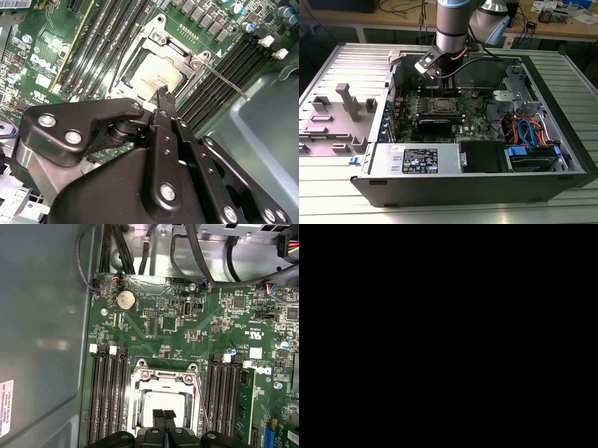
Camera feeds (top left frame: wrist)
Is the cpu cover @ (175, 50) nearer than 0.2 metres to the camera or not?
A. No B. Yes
B
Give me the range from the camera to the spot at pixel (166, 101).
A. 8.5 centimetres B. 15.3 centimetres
B
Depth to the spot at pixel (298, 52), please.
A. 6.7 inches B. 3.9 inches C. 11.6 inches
A
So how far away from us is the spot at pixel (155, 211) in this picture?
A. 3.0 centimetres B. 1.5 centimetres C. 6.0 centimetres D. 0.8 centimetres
C
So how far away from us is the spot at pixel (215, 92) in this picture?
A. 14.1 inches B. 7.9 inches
B
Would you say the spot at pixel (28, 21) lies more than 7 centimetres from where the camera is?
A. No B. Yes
B
